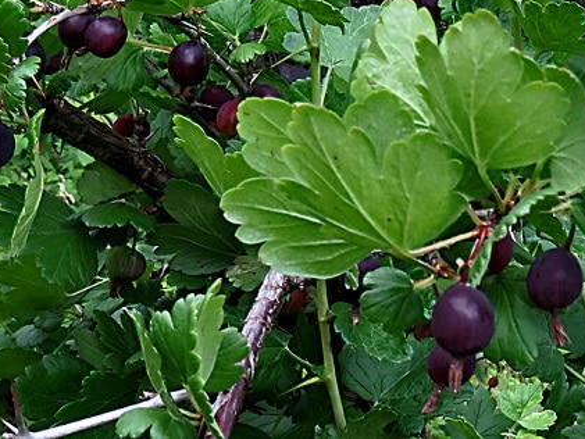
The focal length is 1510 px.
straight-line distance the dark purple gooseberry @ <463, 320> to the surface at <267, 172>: 1.9 inches.
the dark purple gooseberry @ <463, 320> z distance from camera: 11.3 inches.
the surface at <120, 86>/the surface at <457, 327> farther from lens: The surface at <120, 86>.
